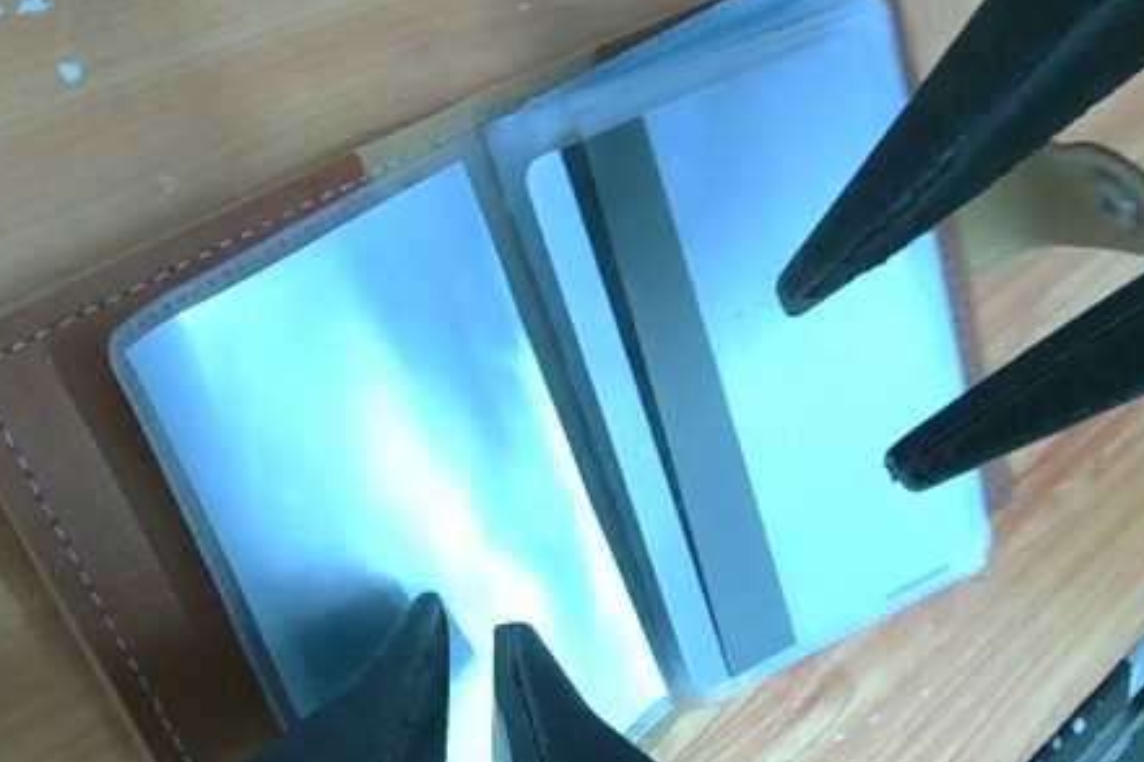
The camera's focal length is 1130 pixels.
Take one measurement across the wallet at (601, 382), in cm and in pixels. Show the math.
Actual size ≈ 9.8 cm
Edge pixels: (450, 110), (763, 673)
Size in pixels = sqrt((763 - 450)^2 + (673 - 110)^2) = 644 px
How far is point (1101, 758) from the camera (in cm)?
28.6
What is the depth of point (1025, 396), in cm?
9.8
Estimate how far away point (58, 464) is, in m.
0.131
